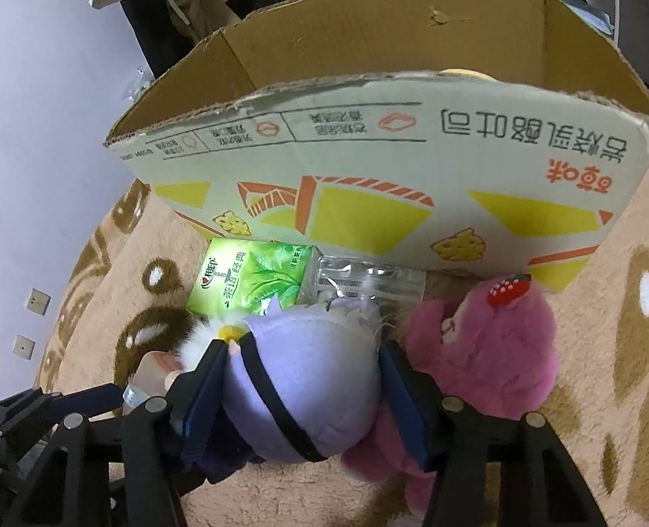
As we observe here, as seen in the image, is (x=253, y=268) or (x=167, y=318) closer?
(x=253, y=268)

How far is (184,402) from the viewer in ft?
0.24

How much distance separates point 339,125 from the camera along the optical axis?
84 mm

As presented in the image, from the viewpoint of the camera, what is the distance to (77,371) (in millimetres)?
231

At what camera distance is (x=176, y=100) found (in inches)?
6.50

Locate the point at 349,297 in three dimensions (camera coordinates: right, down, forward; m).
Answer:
(0.014, 0.018, 0.164)

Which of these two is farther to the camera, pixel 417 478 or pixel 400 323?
pixel 400 323

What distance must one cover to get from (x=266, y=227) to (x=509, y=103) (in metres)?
0.14

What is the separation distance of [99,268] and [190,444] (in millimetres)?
371

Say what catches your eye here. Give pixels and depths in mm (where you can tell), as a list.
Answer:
- purple doll [305, 384]: 94 mm
- pink bear [486, 350]: 97 mm
- green pack [252, 281]: 160 mm
- box [354, 140]: 89 mm
- rug [622, 457]

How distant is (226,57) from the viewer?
7.55 inches

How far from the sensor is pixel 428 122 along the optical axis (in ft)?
0.24

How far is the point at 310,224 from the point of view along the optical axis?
147 mm

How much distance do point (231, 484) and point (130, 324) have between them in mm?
164

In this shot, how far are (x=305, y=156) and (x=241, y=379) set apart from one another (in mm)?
82

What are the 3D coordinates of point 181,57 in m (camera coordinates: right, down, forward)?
(-0.442, -0.664, 0.711)

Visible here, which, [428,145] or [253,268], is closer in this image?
[428,145]

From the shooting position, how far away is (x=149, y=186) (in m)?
0.16
